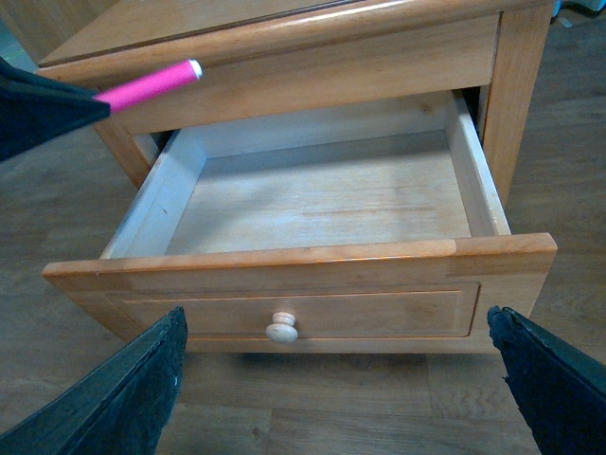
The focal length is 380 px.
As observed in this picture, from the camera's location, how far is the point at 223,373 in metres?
0.652

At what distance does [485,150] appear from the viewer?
392 mm

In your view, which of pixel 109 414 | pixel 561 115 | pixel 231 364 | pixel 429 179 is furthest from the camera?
pixel 561 115

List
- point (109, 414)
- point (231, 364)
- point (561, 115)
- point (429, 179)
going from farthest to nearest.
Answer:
point (561, 115)
point (231, 364)
point (429, 179)
point (109, 414)

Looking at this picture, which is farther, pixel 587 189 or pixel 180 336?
pixel 587 189

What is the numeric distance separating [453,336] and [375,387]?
315 mm

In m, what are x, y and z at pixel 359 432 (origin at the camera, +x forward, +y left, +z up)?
(0.541, -0.080, -0.290)

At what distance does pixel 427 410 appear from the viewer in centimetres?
53.9

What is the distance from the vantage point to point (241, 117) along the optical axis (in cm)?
38.9

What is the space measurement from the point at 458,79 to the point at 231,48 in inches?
8.00

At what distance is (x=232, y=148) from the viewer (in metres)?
0.538

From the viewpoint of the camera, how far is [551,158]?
2.668ft

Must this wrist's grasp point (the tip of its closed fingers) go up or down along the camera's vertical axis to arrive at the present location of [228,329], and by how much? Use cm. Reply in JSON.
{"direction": "down", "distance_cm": 6.4}

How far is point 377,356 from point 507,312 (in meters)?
0.549

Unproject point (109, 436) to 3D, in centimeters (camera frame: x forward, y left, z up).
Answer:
(6.6, 3.4, -3.6)

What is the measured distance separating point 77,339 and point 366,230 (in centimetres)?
69.9

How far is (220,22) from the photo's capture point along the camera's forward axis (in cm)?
32.7

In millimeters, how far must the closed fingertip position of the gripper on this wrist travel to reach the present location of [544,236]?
185

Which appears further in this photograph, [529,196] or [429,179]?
[529,196]

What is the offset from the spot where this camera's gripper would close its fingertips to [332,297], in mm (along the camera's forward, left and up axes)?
(176, -13, -25)

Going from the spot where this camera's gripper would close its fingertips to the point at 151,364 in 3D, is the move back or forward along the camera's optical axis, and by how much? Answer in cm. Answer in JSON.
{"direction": "back", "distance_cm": 2.1}

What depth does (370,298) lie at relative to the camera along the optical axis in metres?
0.271

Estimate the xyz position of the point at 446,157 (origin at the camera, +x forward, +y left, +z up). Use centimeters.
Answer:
(43.7, -16.6, 8.7)

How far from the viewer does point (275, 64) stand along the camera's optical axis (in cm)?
34.2

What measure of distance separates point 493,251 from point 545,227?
0.588m

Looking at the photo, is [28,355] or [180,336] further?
[28,355]
